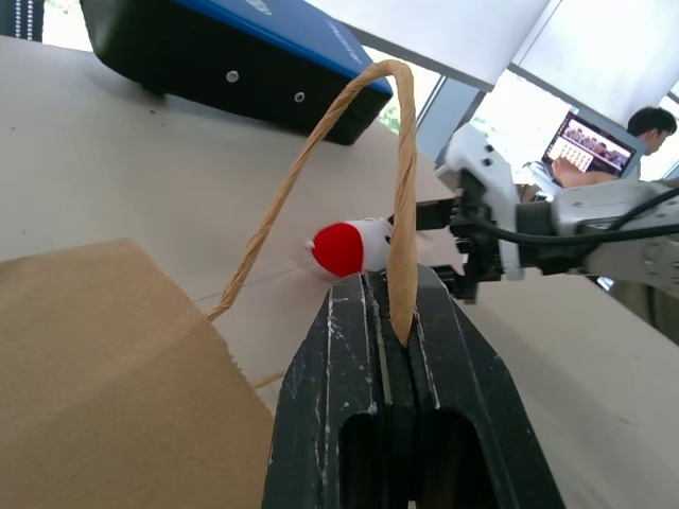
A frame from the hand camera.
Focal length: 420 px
Quick one: the spot at (210, 110) or the toy @ (345, 247), which is farther out from the camera? -> The spot at (210, 110).
From the camera's viewpoint, is the spot at (625, 193) closer in than the spot at (266, 50)? (yes/no) -> Yes.
Please tell me the depth of the spot at (605, 265) as seen from the camera. Give it in meters. -> 0.279 m.
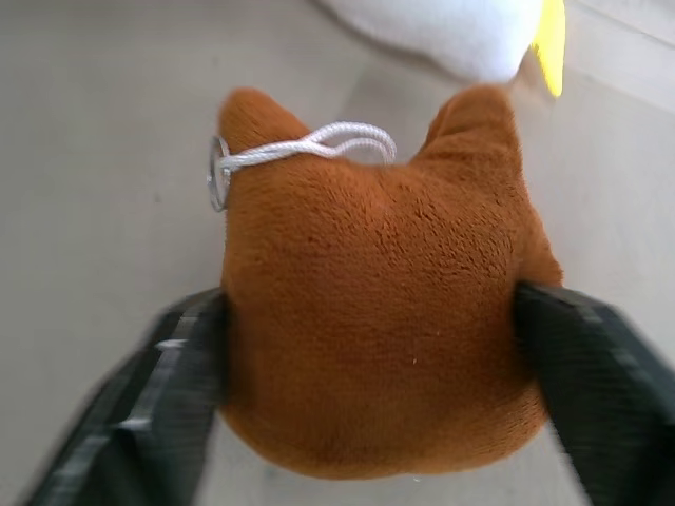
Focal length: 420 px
Quick one: the orange-brown toy @ (380, 337) or the spot at (92, 261), which is farther out from the camera? -> The spot at (92, 261).
From the camera's viewpoint, is the spot at (659, 142) closer in than the spot at (330, 352)? (yes/no) -> No.
Please tell me the depth of the spot at (243, 409) as seen from the camera. Give it in meters. -> 0.088 m.
